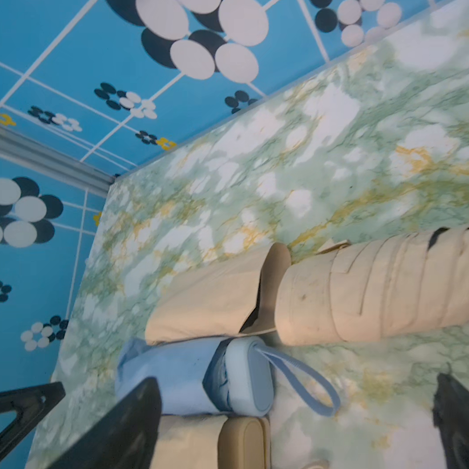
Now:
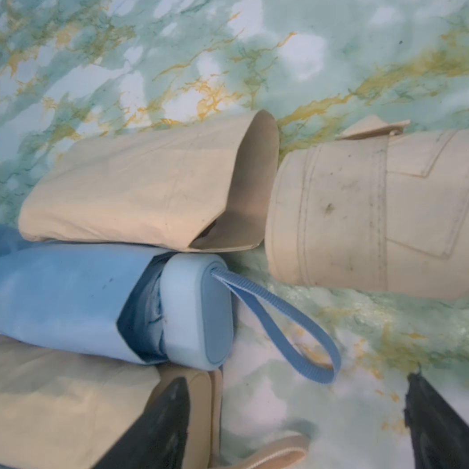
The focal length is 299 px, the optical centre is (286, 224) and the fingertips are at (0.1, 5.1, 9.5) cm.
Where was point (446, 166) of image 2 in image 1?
[357, 265]
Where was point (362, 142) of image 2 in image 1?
[325, 255]
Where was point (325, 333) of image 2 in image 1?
[327, 381]
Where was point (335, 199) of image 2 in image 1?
[306, 292]
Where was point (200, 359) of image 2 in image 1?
[251, 407]
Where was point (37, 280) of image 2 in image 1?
[156, 367]
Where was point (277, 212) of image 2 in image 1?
[280, 304]
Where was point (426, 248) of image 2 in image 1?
[350, 311]
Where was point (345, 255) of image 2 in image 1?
[313, 322]
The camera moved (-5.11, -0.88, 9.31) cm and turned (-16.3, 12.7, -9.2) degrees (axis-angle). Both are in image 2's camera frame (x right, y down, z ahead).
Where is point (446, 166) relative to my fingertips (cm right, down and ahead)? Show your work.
Match in image 1: (357, 265)
Lens distortion: small
Without the rotation = (357, 265) rotated by (16.3, -12.7, 9.2) degrees = (289, 185)
Shift in x = 289 - 446 = -157 px
Pixels from centre = 289 - 286 = 3 px
Depth = (focal length * move right - pixels from centre * move ahead) / shift = (299 * (-5.11) - 3 * 9.31) / (-157) = (-1527.89 - 27.93) / (-157) = -1555.82 / (-157) = 9.9 cm
Right of the camera = (x - centre x) * depth / focal length = (446 - 286) * 9.9 / 299 = 5.3 cm
Down from the camera = (y - centre y) * depth / focal length = (166 - 224) * 9.9 / 299 = -1.9 cm
From the fingertips = (right, down, depth) - fingertips = (5.3, -1.9, 9.9) - (0.1, 5.1, 9.5) = (5.2, -7.0, 0.4) cm
Between the fingers? no
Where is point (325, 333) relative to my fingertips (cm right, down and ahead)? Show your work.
Match in image 1: (327, 381)
Lens distortion: small
Without the rotation = (327, 381) rotated by (16.3, -12.7, 9.2) degrees = (243, 284)
Shift in x = 243 - 325 = -82 px
Pixels from centre = 243 - 286 = -43 px
Depth = (focal length * move right - pixels from centre * move ahead) / shift = (299 * (-5.11) - (-43) * 9.31) / (-82) = (-1527.89 - (-400.33)) / (-82) = -1127.56 / (-82) = 13.8 cm
Right of the camera ≈ 1.8 cm
Down from the camera ≈ 4.7 cm
From the fingertips = (right, down, depth) - fingertips = (1.8, 4.7, 13.8) - (0.1, 5.1, 9.5) = (1.7, -0.4, 4.3) cm
Between the fingers? no
